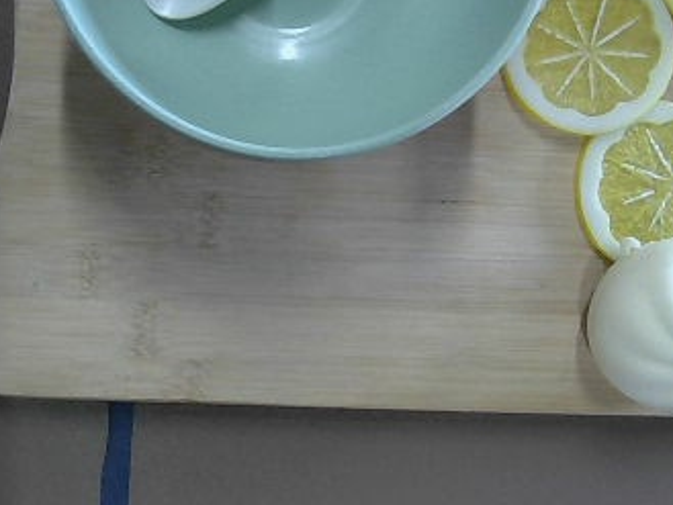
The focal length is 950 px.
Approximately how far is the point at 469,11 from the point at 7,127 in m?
0.152

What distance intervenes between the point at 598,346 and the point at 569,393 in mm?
23

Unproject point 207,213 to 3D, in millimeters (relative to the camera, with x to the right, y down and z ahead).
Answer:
(-44, -13, 318)

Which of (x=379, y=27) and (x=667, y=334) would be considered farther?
(x=667, y=334)

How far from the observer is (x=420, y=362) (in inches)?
13.18

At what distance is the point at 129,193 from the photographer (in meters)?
0.313

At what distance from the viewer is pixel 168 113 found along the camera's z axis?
0.246 meters

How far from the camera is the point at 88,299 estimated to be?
31.3cm

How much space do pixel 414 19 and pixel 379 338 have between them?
0.109 m

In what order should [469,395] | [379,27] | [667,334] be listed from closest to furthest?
[379,27], [667,334], [469,395]

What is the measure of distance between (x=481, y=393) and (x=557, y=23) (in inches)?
5.15

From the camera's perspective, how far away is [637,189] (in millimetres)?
343

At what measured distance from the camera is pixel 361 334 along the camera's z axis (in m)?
0.330

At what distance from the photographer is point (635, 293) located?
0.323 meters

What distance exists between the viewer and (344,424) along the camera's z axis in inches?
13.27

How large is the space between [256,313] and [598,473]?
13.9 cm

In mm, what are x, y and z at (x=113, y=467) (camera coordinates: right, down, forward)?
(-78, 75, 324)

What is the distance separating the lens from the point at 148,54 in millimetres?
273

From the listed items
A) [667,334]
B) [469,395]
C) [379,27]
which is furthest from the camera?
[469,395]

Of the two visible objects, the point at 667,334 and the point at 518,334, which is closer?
the point at 667,334

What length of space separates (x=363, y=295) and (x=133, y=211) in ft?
0.275

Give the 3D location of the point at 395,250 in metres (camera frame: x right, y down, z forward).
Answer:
(0.020, -0.001, 0.331)
